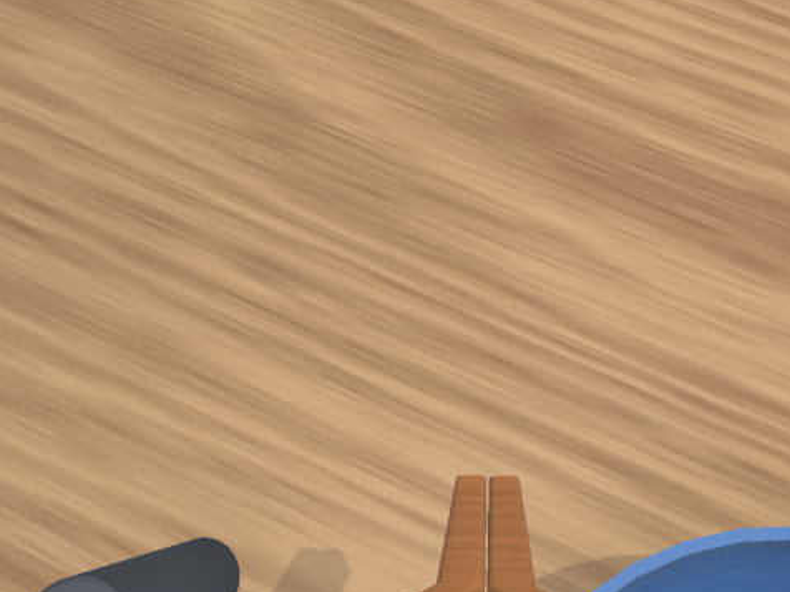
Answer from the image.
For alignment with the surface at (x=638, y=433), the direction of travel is right.
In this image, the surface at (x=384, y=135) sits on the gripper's left.
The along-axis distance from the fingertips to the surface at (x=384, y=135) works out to 6in.
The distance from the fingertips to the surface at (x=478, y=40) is 7in.
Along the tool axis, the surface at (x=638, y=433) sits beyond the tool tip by 3in.
